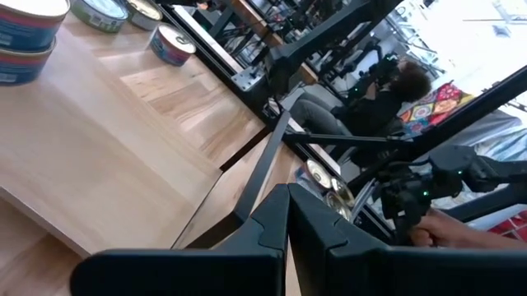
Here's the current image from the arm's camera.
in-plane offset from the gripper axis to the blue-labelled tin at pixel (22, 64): left 229 mm; up 47 mm
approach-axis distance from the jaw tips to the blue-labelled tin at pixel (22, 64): 153 mm
